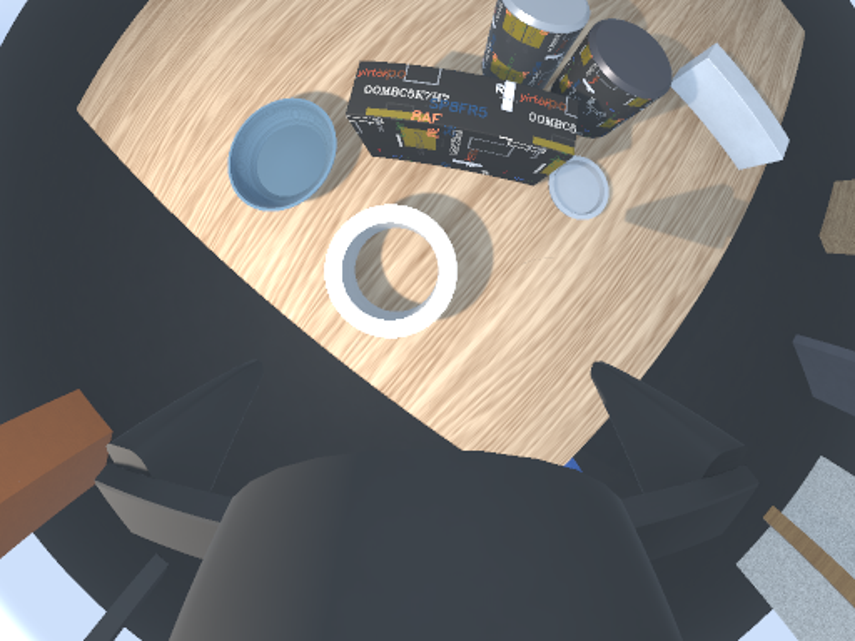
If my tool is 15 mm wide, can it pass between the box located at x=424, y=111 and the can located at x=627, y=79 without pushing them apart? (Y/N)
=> Y.
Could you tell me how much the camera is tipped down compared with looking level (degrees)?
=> 80
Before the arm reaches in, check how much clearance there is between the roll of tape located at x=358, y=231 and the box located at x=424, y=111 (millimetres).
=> 49
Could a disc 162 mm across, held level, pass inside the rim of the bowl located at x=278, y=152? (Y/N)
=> N.
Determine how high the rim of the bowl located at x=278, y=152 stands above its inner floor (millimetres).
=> 27
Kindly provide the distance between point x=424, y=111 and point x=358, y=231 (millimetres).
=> 105
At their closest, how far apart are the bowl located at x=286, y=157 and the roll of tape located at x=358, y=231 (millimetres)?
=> 43
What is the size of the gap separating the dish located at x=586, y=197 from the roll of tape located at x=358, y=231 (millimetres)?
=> 104
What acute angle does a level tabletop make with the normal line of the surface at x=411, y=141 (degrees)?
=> 0
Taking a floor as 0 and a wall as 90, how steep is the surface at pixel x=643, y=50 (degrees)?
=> 0
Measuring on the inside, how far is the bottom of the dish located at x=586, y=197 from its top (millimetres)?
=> 7
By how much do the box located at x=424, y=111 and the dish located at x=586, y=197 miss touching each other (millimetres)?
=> 11
